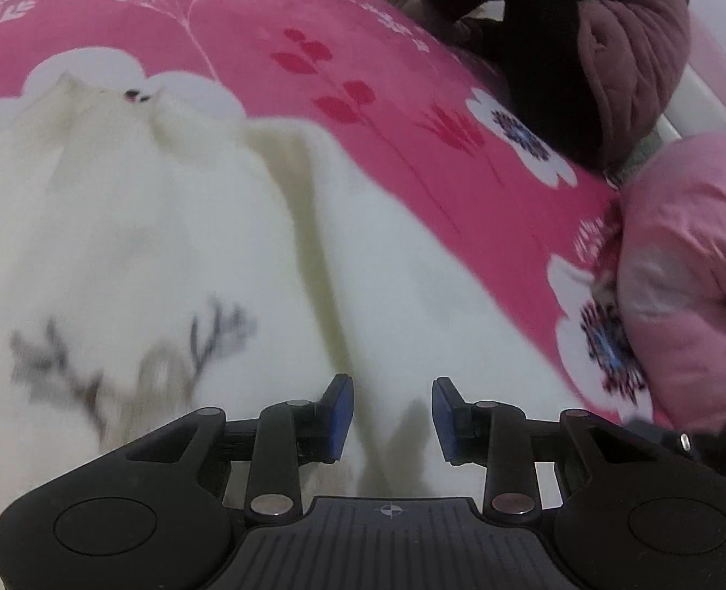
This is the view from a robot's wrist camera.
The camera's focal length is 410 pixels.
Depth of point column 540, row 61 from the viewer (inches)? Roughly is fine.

It's roughly 24 in from the lens.

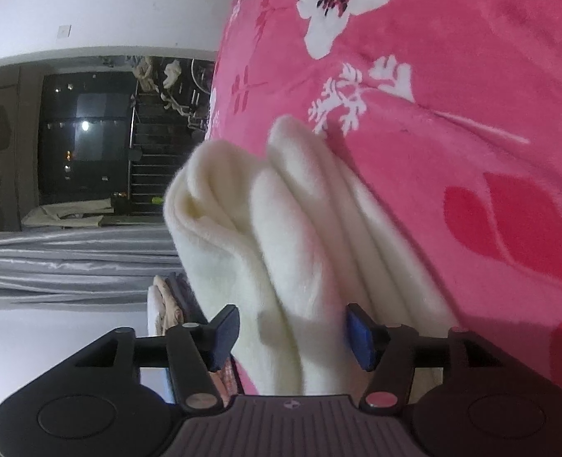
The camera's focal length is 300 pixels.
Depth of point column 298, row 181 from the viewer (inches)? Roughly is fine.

It's roughly 8 in from the lens.

